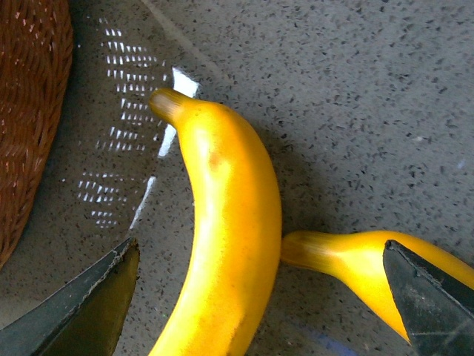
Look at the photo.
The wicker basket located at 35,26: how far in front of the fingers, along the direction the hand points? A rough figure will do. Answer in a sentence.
The approach-axis offset between the TCP and the wicker basket located at 35,26 is 4 inches.
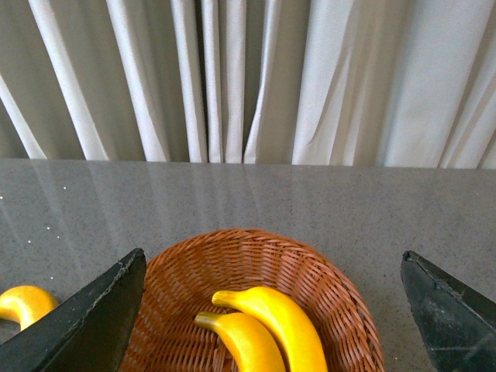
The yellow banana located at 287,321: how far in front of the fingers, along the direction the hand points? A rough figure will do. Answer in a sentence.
The approach-axis offset between the TCP and the yellow banana located at 287,321 is 4 inches.
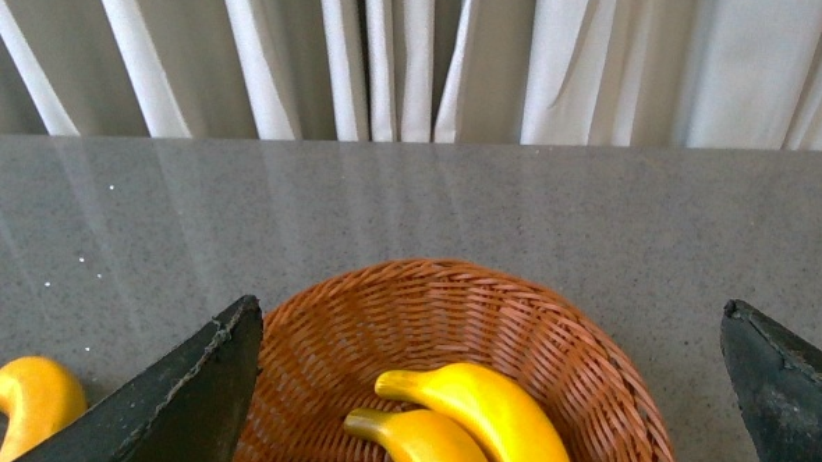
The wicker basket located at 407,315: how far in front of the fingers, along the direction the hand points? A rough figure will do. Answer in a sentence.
The approach-axis offset between the TCP and the wicker basket located at 407,315 is 8 inches.
